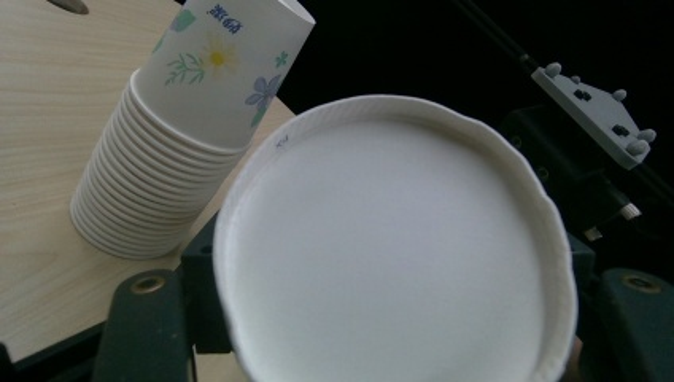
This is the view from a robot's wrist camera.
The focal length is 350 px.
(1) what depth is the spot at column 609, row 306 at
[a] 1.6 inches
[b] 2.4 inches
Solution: b
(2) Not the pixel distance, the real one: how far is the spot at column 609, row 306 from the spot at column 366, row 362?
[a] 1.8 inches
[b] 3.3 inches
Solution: a
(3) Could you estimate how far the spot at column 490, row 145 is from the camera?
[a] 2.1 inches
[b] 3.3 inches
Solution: b
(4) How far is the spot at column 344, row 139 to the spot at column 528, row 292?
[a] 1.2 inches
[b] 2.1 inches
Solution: b
